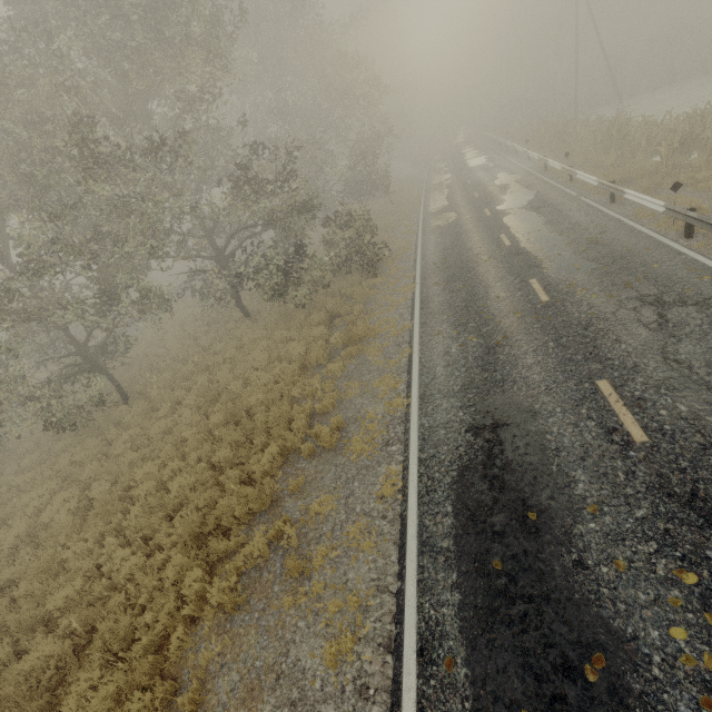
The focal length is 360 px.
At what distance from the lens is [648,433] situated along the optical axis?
550cm

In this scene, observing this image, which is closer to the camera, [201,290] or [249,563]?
[249,563]

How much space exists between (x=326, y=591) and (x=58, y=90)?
1425 cm

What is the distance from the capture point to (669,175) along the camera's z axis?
46.2 feet

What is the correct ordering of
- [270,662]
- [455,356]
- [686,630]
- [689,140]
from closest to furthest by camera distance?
[686,630] < [270,662] < [455,356] < [689,140]

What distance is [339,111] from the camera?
25312 mm

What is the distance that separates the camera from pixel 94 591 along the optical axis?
7.35 meters

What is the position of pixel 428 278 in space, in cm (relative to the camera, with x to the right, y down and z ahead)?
(291, -308, 1420)

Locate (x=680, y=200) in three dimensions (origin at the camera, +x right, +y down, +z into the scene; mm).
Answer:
(10931, -5231, 12000)

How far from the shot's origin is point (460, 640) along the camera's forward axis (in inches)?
170

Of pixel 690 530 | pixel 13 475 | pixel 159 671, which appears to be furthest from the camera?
pixel 13 475

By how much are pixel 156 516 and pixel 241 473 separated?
88.4 inches

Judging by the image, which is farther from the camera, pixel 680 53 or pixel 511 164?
pixel 680 53

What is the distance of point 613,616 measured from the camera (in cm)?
392

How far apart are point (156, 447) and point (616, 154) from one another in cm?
2462

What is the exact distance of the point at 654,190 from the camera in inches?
537

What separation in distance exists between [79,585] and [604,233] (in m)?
17.0

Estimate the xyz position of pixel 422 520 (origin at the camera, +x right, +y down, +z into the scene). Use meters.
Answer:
(1.08, 2.68, 5.81)

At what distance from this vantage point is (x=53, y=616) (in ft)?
23.9

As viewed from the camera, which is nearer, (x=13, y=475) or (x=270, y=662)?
(x=270, y=662)
